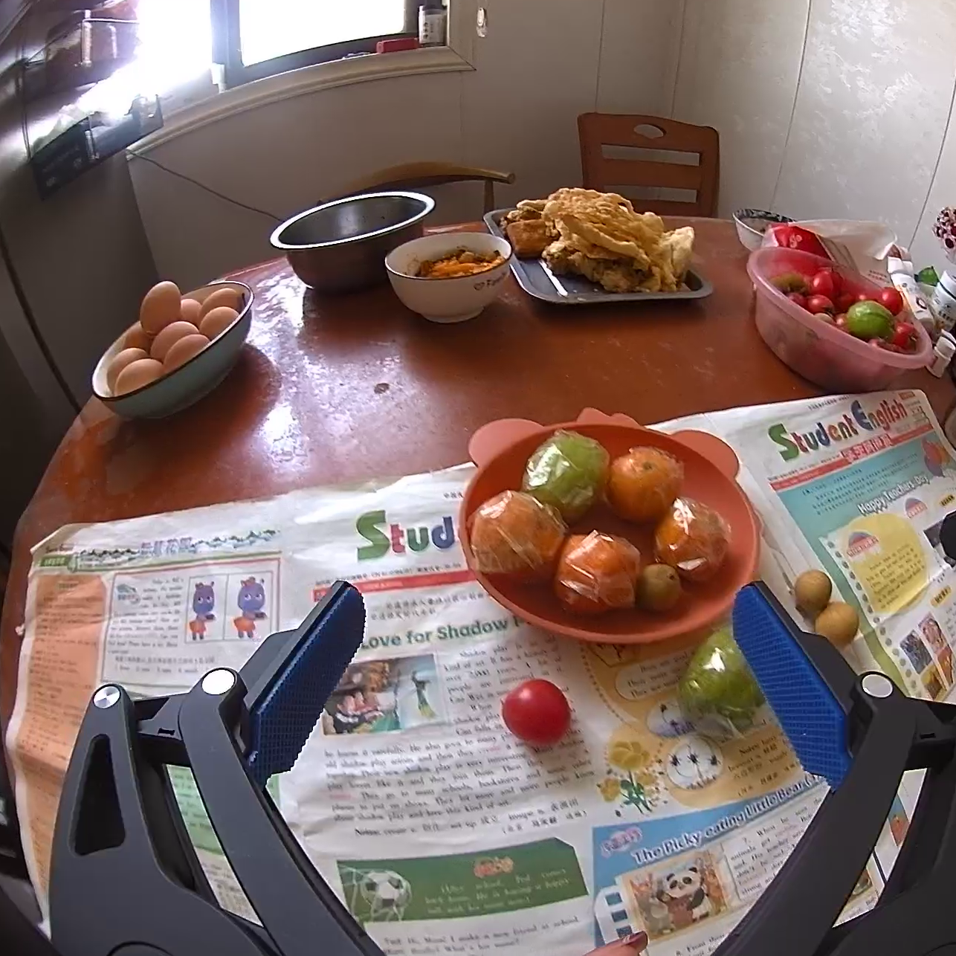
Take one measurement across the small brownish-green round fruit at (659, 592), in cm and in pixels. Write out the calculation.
Physical span ≈ 2.4 cm
Edges: (659, 563), (659, 612)
Span in the image = 612 - 563 = 49 px
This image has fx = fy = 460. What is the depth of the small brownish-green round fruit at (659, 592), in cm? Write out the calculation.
Distance = focal length × physical span / span in the image = 460 × 2.4 / 49 = 22.5 cm
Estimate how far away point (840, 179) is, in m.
0.697
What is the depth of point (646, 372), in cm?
35.7
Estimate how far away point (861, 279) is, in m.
0.404
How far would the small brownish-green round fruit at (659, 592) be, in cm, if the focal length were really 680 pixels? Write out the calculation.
Distance = focal length × physical span / span in the image = 680 × 2.4 / 49 = 33.3 cm
